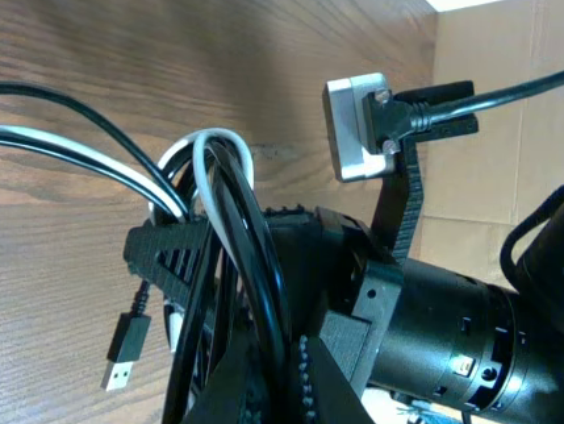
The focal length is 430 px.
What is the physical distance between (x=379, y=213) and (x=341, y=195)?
43.6cm

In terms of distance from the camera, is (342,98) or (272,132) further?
(272,132)

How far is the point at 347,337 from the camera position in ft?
0.46

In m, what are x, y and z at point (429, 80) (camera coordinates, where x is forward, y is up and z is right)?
(0.852, 0.262, 0.295)

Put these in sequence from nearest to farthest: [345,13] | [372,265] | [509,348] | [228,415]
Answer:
[228,415]
[372,265]
[509,348]
[345,13]

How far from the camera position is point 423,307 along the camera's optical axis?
0.533ft

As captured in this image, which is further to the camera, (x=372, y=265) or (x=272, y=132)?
(x=272, y=132)

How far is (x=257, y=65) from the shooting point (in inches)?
17.42

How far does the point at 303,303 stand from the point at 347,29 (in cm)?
51.7

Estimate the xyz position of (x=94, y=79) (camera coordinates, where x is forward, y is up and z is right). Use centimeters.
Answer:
(30.5, 9.5, -13.5)

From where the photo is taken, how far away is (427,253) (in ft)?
2.98

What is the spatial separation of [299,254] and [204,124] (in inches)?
10.48

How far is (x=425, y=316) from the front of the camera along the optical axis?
16.1 cm

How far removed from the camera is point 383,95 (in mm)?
158

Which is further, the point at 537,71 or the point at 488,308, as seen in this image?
the point at 537,71

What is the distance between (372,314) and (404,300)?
0.095ft

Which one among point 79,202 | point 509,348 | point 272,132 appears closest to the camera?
point 509,348

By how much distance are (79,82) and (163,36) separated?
0.282 ft

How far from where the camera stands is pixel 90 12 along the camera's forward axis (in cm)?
29.7

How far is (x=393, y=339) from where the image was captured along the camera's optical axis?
15.9 cm

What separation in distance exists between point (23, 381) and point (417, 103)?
30.4 centimetres

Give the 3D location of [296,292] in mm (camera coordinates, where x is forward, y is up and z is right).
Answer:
(158, -30, 5)

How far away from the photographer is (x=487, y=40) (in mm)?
808
